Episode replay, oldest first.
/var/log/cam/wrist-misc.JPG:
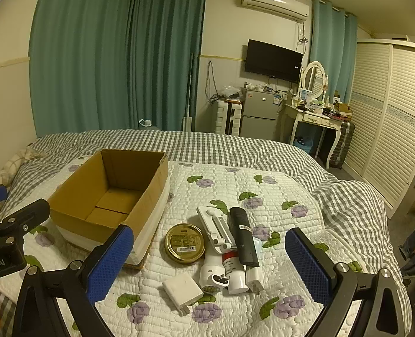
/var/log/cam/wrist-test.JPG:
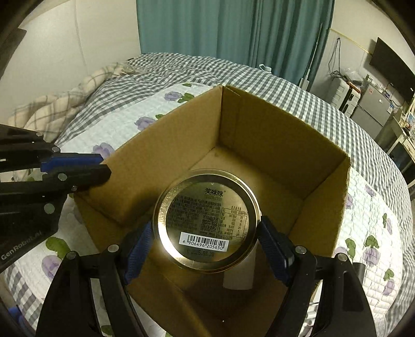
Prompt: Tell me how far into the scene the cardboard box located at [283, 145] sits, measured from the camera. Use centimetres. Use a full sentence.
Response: The cardboard box located at [283, 145] has a depth from the camera of 18.8 cm.

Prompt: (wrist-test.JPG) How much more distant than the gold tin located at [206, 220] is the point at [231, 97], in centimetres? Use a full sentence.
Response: The point at [231, 97] sits deeper in the scene than the gold tin located at [206, 220], by 9.0 cm.

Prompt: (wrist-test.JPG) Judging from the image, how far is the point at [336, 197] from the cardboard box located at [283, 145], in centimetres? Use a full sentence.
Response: Measured in 3D, the distance from the point at [336, 197] to the cardboard box located at [283, 145] is 9.6 cm.

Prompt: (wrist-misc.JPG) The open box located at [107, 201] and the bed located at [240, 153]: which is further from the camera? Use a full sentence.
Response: Of the two, the open box located at [107, 201] and the bed located at [240, 153], the farther is the bed.

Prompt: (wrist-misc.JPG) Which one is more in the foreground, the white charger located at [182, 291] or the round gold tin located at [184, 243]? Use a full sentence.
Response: Of the white charger located at [182, 291] and the round gold tin located at [184, 243], the camera is closer to the white charger.

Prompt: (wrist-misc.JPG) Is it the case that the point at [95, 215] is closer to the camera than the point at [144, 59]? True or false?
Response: true

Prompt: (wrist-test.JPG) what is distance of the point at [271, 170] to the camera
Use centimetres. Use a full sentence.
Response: The camera is separated from the point at [271, 170] by 22.6 cm.

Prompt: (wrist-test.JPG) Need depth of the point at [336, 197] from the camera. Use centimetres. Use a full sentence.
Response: The distance from the camera to the point at [336, 197] is 11.8 cm.

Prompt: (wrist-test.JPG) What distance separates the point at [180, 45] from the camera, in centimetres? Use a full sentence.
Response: The point at [180, 45] sits 92.9 cm from the camera.

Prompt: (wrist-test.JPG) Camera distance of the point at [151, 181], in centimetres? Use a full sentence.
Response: The camera sees the point at [151, 181] at a depth of 18.6 cm.

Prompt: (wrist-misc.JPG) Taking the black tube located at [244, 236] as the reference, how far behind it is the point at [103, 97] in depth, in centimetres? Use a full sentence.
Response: The depth of the point at [103, 97] minus the depth of the black tube located at [244, 236] comes out to 122.8 cm.

